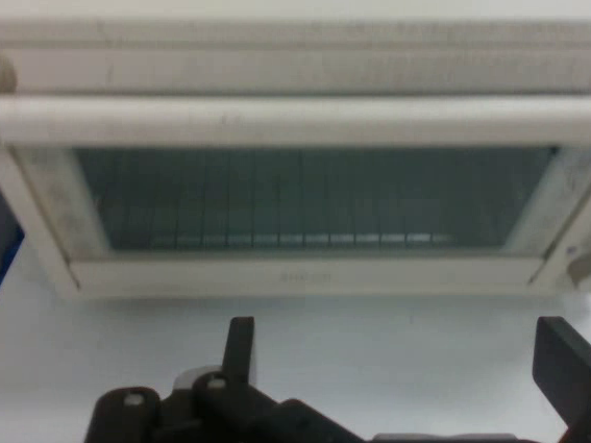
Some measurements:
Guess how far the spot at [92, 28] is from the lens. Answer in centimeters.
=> I'd estimate 32.9 centimeters.
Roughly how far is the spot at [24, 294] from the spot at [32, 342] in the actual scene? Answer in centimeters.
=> Approximately 5.0 centimeters.
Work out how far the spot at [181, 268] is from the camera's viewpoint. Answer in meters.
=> I'd say 0.505 meters.
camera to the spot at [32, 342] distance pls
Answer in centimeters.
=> Looks like 55.0 centimeters.
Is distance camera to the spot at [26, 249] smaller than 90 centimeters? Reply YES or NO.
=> YES
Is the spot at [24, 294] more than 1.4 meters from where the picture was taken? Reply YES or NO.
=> NO
